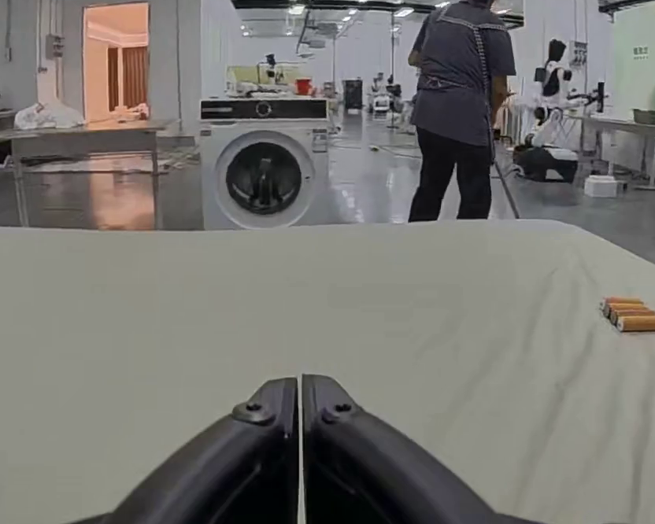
**Question:** I want to know how far point (46, 68) is from point (242, 109). (in feet) Answer in a sentence.
**Answer:** The distance of point (46, 68) from point (242, 109) is about 17.9 ft.

**Question:** Which is at a greater distance from the camera, point (46, 68) or point (543, 186)? Answer in a sentence.
**Answer:** For point (46, 68) versus point (543, 186), the deeper object is point (46, 68).

**Question:** the depth at point (146, 131) (feet)? Answer in a sentence.
**Answer:** Point (146, 131) sits 6.0 ft from the camera.

**Question:** How far is point (242, 109) from where the picture was taken (feet)? Answer in a sentence.
**Answer:** In camera coordinates, point (242, 109) has a depth of 6.0 ft.

**Question:** depth from camera for point (361, 65)
(in feet) Answer in a sentence.
**Answer:** The camera depth at point (361, 65) is 23.7 ft.

**Question:** Distance from point (500, 345) to point (543, 186) (feet)? Answer in a sentence.
**Answer:** Taking depth into account, point (543, 186) and point (500, 345) are 14.3 ft apart.

**Question:** how far point (146, 131) from point (361, 65)
(in feet) Answer in a sentence.
**Answer:** The distance from point (146, 131) to point (361, 65) is 20.5 ft.

